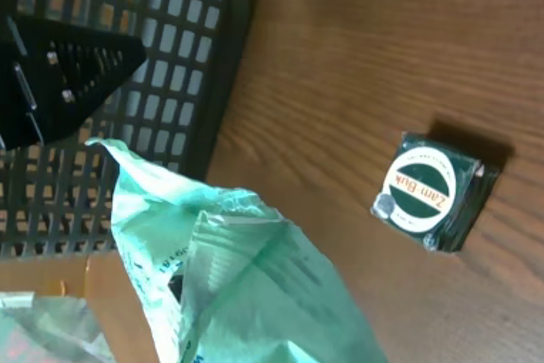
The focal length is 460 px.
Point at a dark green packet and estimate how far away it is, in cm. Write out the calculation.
Pixel: (430, 201)
Edge pixels: (387, 175), (477, 214)
Size in pixels = √((477 − 387)² + (214 − 175)²) = 98 px
Actual size ≈ 6.4 cm
Distance = focal length × actual size / size in pixels = 460 × 6.4 / 98 = 30.0 cm
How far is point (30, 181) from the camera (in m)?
0.463
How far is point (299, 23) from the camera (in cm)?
45.0
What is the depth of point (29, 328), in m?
1.016
